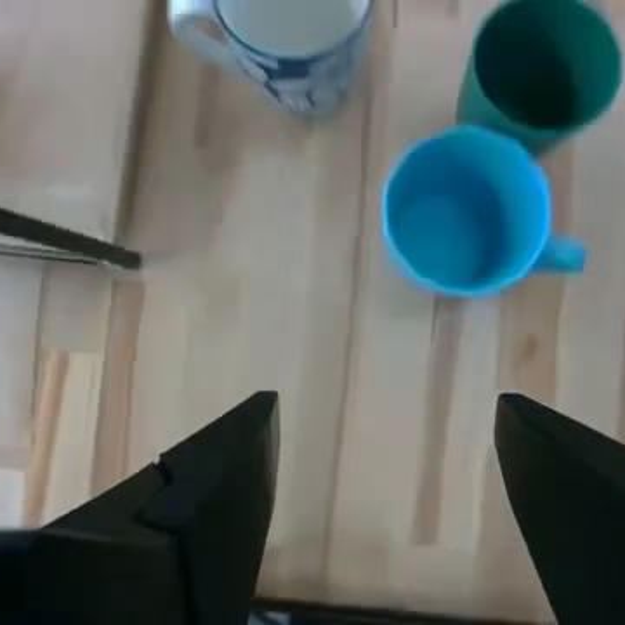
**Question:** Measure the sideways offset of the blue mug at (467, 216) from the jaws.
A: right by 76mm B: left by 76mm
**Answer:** A

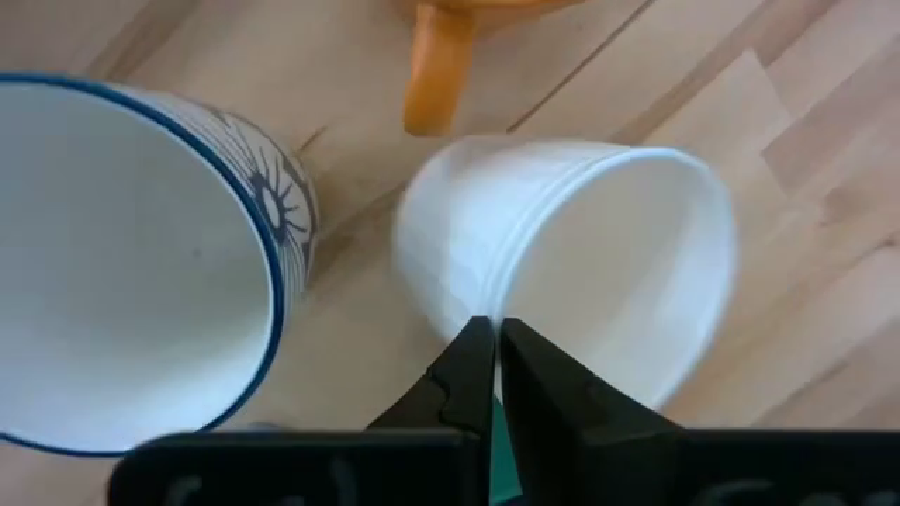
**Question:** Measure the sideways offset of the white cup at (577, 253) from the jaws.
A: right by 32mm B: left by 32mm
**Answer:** A

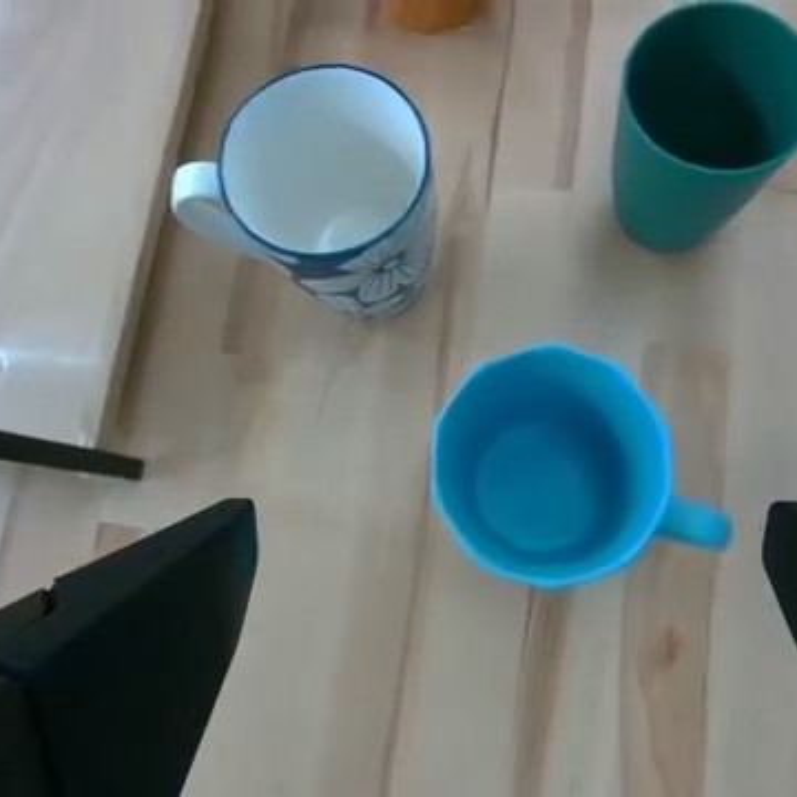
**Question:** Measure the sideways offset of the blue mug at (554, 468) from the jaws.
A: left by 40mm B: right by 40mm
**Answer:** B

